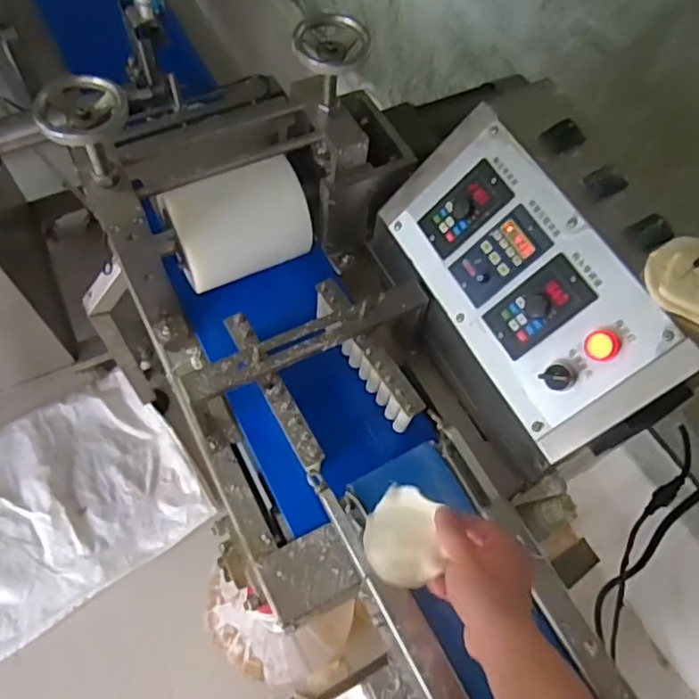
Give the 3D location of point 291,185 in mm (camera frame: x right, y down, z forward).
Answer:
(-66, -190, 707)

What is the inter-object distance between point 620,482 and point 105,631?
112.4 cm

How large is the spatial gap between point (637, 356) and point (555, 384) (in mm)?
77

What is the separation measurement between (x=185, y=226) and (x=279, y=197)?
114 millimetres

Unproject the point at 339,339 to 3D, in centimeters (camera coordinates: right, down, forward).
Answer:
(-1.1, -1.1, 65.8)

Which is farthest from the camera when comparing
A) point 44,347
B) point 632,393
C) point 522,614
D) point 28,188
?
point 28,188

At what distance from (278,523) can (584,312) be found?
384 millimetres

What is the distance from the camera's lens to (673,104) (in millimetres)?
789

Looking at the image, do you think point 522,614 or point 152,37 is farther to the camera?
point 152,37

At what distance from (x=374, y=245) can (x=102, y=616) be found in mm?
1064

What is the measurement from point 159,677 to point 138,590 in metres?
0.19

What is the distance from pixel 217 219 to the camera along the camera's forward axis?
2.285ft

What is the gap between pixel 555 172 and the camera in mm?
605

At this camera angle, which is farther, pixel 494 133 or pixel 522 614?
pixel 494 133

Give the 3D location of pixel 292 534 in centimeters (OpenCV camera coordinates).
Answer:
(-6.0, 19.7, 65.1)

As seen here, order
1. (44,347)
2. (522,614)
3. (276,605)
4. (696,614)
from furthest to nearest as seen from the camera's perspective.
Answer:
(44,347) > (696,614) > (276,605) > (522,614)

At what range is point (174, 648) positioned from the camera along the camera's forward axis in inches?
52.74

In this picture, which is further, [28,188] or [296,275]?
[28,188]

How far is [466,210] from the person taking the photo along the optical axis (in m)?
0.65

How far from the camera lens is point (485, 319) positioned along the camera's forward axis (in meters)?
0.63

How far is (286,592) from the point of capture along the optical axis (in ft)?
2.04

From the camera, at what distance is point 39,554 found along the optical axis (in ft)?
4.49

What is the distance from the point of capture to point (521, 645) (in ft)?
1.46
